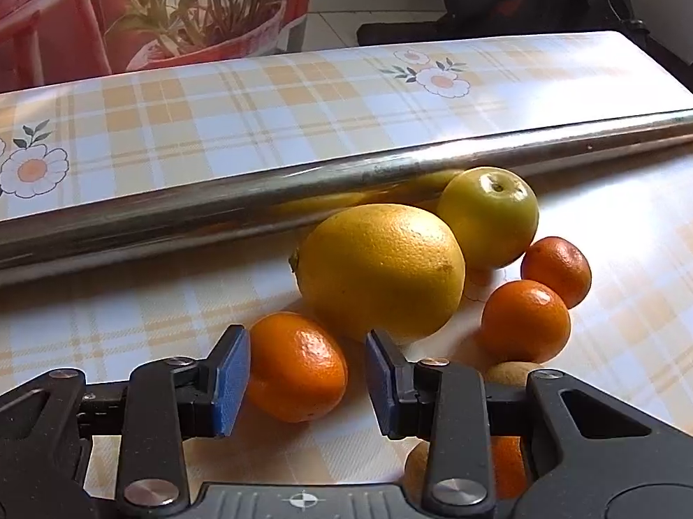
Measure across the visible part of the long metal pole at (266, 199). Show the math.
Real size ≈ 2.6 cm
Endpoints: (261, 171), (273, 231)
Size in pixels = sqrt((273 - 261)^2 + (231 - 171)^2) = 61 px
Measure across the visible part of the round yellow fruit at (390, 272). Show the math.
Real size ≈ 6.2 cm
Endpoints: (295, 272), (464, 272)
Size in pixels = 464 - 295 = 169 px
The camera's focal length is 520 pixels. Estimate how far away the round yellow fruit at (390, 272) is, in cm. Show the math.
Depth = focal length * real size / size in pixels = 520 * 6.2 / 169 = 19.1 cm
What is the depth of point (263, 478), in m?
0.17
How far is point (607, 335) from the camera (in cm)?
22.1
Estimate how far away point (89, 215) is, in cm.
19.6
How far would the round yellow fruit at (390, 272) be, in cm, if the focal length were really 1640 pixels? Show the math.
Depth = focal length * real size / size in pixels = 1640 * 6.2 / 169 = 60.2 cm
